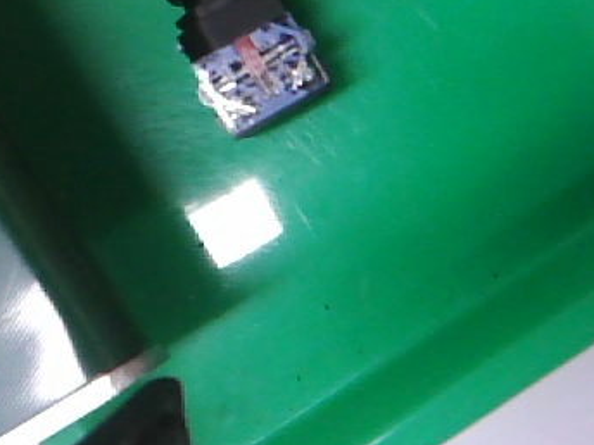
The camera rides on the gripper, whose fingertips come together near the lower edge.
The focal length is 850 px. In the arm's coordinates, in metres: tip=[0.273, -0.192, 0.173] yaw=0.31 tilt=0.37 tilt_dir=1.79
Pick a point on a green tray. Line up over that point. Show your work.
Green tray: pixel (586, 49)
Spot straight below the gripper: (414, 310)
Gap right in the image ≈ 0.059 m
Gap up in the image ≈ 0.085 m
Image right, in the arm's axes = (cos(yaw), sin(yaw)) = (cos(0.31), sin(0.31)) = (0.952, 0.305)
Image up, in the arm's axes = (-sin(yaw), cos(yaw)) = (-0.305, 0.952)
Move = gap right * image right + gap up * image up = 0.059 * (0.952, 0.305) + 0.085 * (-0.305, 0.952) = (0.030, 0.099) m
New position = tip + move = (0.273, -0.192) + (0.030, 0.099) = (0.303, -0.093) m
Distance to move = sqrt(0.030^2 + 0.099^2) = 0.103 m
Lined up to begin with (within 0.02 m)? 0.103 >= 0.02, so no
